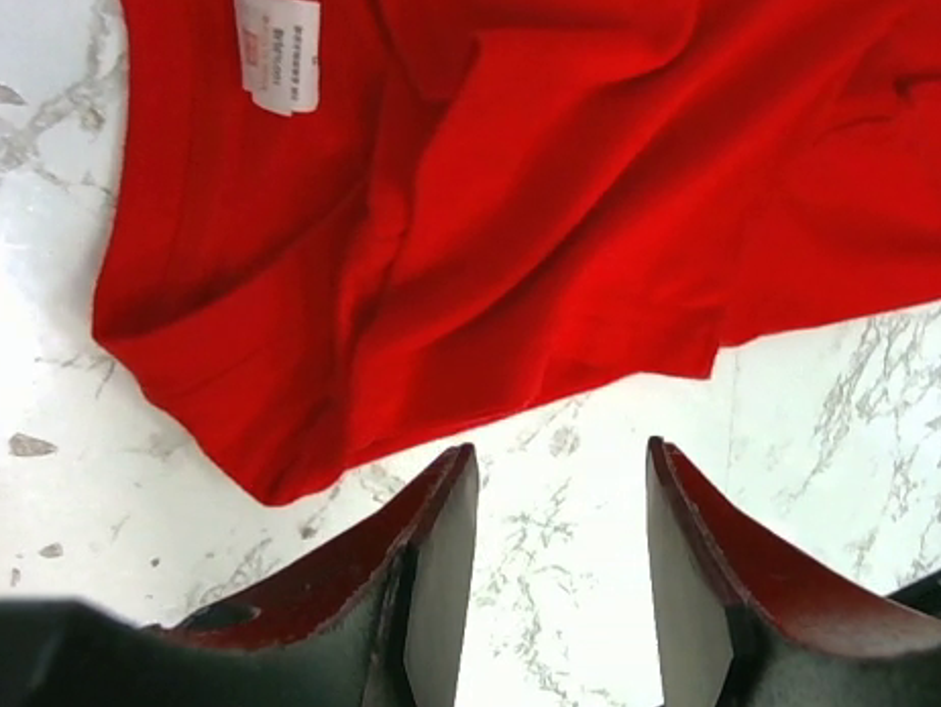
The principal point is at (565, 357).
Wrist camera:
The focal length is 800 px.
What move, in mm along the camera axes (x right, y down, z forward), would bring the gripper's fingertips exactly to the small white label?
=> (-66, -95, 35)
